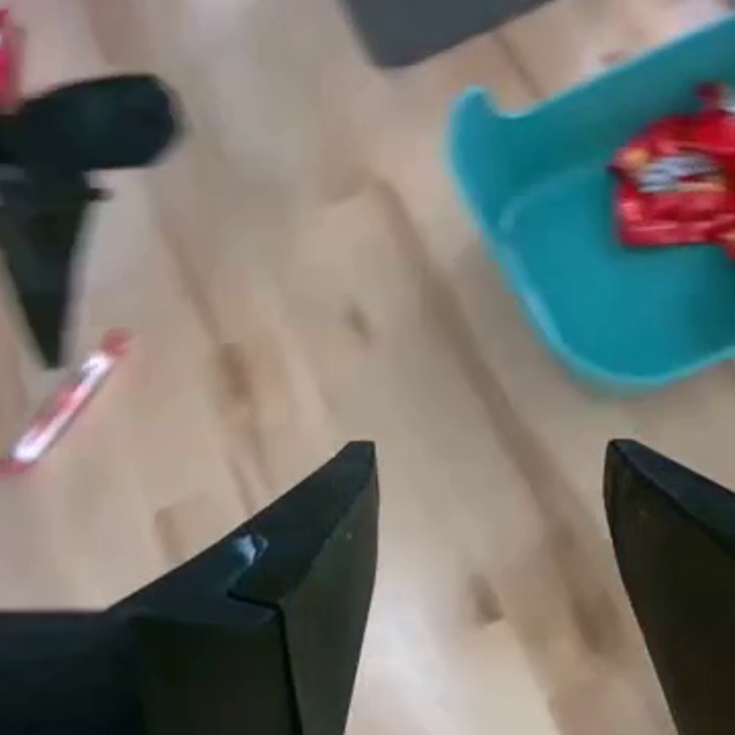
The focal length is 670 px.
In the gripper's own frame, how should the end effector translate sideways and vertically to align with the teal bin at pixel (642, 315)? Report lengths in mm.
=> It's 80 millimeters right and 32 millimeters down in the gripper's frame.
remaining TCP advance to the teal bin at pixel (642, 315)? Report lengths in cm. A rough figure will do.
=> Approx. 20 centimeters.
